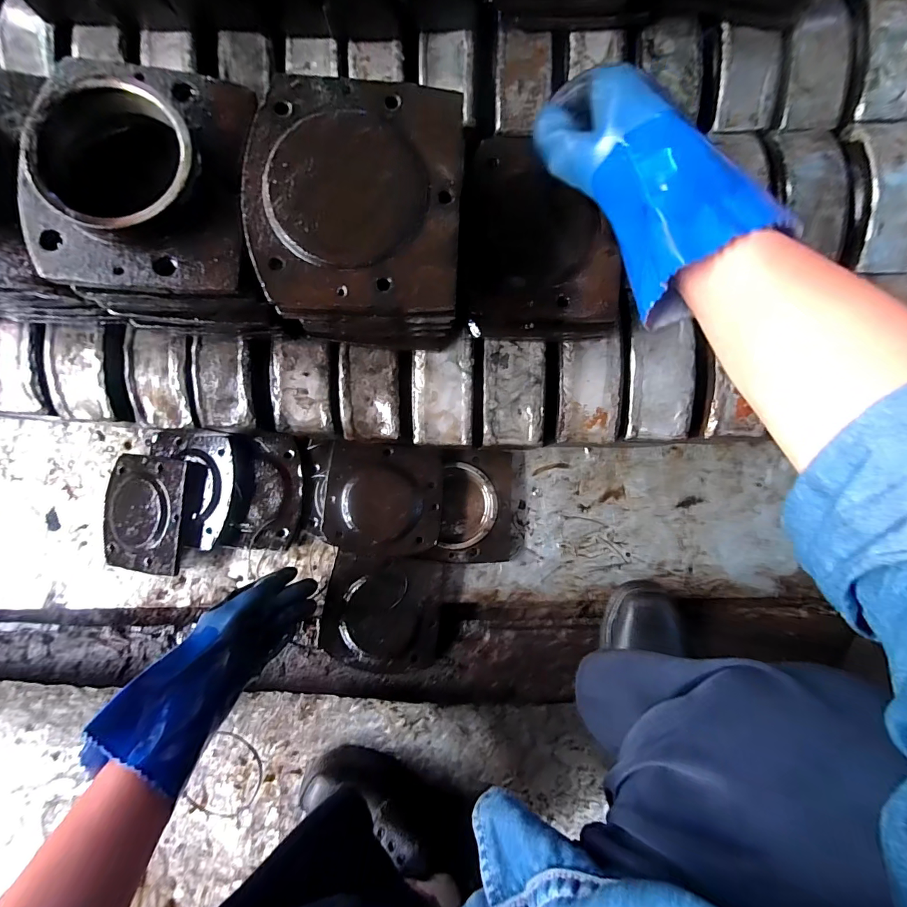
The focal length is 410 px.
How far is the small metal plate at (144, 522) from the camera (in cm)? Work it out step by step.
Opposite edges: (147, 455), (138, 572)
True size ~ 16.2 cm
Size in pixels = sqrt((147 - 138)**2 + (572 - 455)**2) = 117 px
Distance = focal length * true size / size in pixels = 410 * 16.2 / 117 = 56.8 cm
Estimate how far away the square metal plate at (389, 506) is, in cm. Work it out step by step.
Opposite edges: (324, 498), (442, 498)
True size ~ 15.8 cm
Size in pixels = 442 - 324 = 118 px
Distance = focal length * true size / size in pixels = 410 * 15.8 / 118 = 54.9 cm
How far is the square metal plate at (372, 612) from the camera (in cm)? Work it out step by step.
Opposite edges: (320, 616), (441, 615)
True size ~ 15.9 cm
Size in pixels = sqrt((441 - 320)**2 + (616 - 615)**2) = 121 px
Distance = focal length * true size / size in pixels = 410 * 15.9 / 121 = 53.9 cm
